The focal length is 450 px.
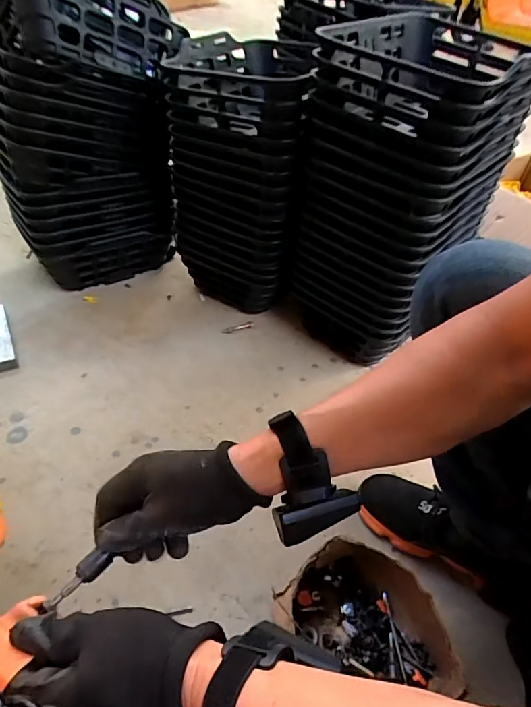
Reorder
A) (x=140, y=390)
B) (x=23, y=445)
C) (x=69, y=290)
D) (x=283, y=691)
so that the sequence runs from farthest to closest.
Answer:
(x=69, y=290)
(x=140, y=390)
(x=23, y=445)
(x=283, y=691)

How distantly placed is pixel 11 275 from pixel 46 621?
0.99 meters

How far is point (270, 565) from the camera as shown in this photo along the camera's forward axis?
2.017ft

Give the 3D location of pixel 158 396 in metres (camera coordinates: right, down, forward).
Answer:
(-0.200, 0.084, 0.824)

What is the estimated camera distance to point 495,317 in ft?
1.05

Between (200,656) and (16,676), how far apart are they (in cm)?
12.0

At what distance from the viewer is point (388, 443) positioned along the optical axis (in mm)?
338

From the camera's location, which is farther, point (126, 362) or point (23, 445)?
point (126, 362)

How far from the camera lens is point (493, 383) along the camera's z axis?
32.7 cm

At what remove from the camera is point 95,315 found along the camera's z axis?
98.2 centimetres

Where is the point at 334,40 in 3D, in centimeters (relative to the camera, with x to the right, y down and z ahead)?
(9.7, -43.5, 65.9)

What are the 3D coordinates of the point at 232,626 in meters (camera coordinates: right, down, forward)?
(-0.044, 0.365, 0.566)

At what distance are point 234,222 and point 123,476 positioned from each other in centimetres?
63.1

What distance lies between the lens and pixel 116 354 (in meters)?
0.90

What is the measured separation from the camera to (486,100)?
0.59 m

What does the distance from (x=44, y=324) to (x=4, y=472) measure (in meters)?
0.36

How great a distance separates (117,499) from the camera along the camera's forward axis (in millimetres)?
340

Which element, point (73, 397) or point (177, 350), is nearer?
point (73, 397)

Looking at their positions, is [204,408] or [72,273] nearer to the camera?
[204,408]

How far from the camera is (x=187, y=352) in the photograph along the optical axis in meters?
0.92

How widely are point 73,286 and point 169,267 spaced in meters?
0.23

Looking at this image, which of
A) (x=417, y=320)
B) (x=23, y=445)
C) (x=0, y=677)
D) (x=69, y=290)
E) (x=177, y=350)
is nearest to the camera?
(x=0, y=677)

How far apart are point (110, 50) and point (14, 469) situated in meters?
0.75
